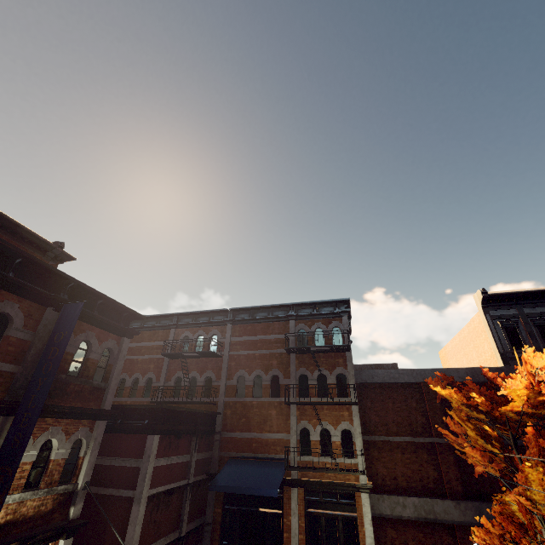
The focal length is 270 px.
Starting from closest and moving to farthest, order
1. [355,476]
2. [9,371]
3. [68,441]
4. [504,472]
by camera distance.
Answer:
[9,371] → [504,472] → [68,441] → [355,476]

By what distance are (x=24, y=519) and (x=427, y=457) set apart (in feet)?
51.4

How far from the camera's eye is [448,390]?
8.17 metres

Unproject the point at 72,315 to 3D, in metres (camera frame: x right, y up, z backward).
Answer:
(-5.69, -1.22, -7.76)

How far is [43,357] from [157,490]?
6.58 metres

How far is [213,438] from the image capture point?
1426 centimetres

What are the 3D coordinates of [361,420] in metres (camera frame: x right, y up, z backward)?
(4.88, -8.09, -14.93)

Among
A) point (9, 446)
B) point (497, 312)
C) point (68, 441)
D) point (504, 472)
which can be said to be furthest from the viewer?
point (497, 312)

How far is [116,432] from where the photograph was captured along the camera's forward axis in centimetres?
1061

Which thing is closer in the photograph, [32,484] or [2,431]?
[2,431]

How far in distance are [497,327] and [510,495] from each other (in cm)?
1300

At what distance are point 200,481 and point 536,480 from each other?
40.8 feet

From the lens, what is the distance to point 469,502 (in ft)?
39.4

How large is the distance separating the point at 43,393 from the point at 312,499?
37.7 ft

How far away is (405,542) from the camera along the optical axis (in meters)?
12.2

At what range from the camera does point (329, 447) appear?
11547 mm

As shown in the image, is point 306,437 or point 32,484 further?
point 306,437

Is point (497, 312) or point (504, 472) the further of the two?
point (497, 312)

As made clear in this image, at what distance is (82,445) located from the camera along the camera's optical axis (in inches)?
341

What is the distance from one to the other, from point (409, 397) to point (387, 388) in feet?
3.62

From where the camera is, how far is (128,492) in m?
9.37

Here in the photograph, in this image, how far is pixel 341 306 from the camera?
15.8 metres

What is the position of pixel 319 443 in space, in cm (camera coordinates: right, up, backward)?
(223, -806, -1287)
